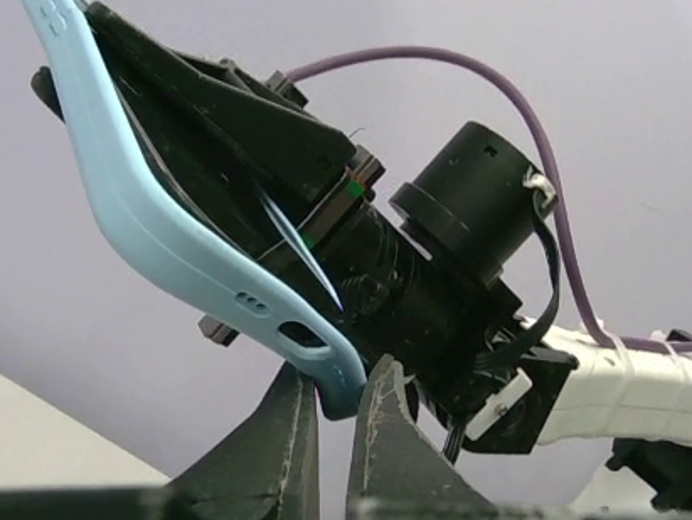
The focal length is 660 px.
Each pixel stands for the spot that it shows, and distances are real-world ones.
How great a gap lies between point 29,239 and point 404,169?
0.467 m

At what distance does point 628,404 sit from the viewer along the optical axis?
376 mm

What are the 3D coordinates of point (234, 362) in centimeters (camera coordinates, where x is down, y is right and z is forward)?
(12.8, -13.7, 82.0)

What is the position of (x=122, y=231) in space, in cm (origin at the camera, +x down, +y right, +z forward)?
(-0.4, -3.5, 10.6)

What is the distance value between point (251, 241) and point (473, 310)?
14.0cm

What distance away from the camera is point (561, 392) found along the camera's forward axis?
13.39 inches

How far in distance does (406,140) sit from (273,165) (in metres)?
0.594

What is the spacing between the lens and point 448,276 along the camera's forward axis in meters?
0.298

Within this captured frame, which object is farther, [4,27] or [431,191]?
[4,27]

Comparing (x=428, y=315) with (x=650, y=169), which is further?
(x=650, y=169)

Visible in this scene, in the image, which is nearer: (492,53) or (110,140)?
(110,140)

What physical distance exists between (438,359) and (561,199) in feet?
0.308

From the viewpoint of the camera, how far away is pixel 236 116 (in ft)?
0.600

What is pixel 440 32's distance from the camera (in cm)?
76.1

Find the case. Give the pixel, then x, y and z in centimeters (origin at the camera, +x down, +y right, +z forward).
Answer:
(169,229), at (-0.5, -2.7, 10.4)

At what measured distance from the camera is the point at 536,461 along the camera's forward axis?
78.1 centimetres

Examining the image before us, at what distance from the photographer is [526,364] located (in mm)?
312

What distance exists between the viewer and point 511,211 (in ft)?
0.941
